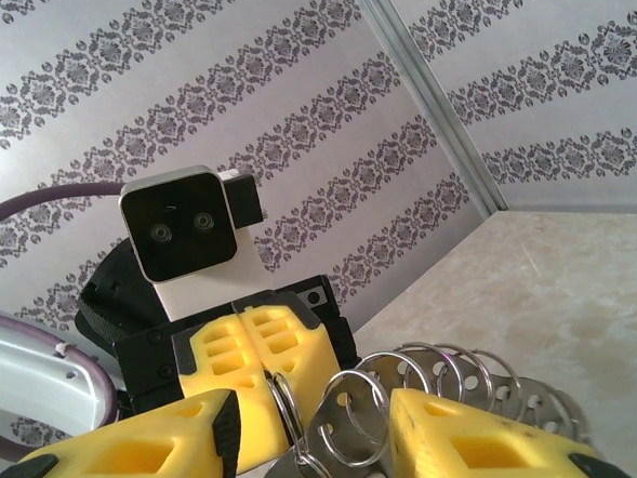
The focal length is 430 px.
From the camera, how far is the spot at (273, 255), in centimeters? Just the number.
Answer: 75.9
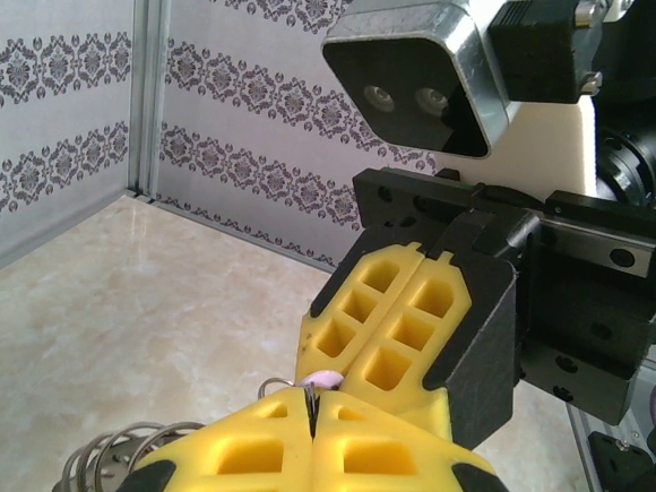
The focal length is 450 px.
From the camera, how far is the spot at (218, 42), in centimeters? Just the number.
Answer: 65.2
